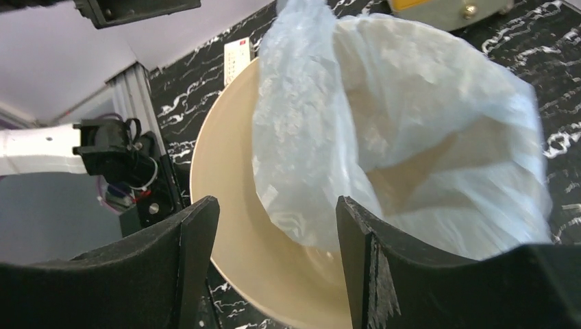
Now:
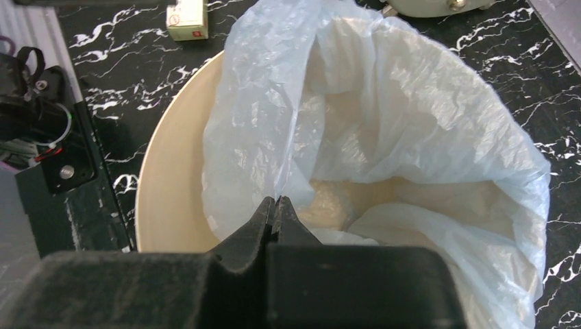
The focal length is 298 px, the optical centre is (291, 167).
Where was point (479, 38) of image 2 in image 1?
[506, 38]
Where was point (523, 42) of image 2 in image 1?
[557, 31]
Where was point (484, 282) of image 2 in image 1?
[487, 197]
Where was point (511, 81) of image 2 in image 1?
[553, 69]
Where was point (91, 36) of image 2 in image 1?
[172, 106]
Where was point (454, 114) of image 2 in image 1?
[436, 69]
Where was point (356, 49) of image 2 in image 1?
[349, 43]
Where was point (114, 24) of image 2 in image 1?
[188, 94]
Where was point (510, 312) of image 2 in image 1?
[513, 215]
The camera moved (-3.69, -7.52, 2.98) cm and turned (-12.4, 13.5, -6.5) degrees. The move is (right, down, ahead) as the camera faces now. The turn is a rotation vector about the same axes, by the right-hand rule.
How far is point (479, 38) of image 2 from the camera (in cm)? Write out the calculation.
In image 1: (506, 38)
Lens distortion: small
Without the rotation = (506, 38) rotated by (12.4, -13.5, 6.5) degrees = (445, 0)
Parallax in y = 0 - 38 = -38 px
Pixels from centre = 0 - 167 = -167 px
Depth = (focal length * move down - pixels from centre * move ahead) / parallax = (298 * (-7.52) - (-167) * 2.98) / (-38) = (-2240.96 - (-497.66)) / (-38) = -1743.3 / (-38) = 45.9 cm
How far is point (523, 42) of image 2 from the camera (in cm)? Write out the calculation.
In image 1: (557, 31)
Lens distortion: small
Without the rotation = (557, 31) rotated by (12.4, -13.5, 6.5) degrees = (487, 3)
Parallax in y = 3 - 42 = -39 px
Pixels from centre = 3 - 167 = -164 px
Depth = (focal length * move down - pixels from centre * move ahead) / parallax = (298 * (-7.52) - (-164) * 2.98) / (-39) = (-2240.96 - (-488.72)) / (-39) = -1752.24 / (-39) = 44.9 cm
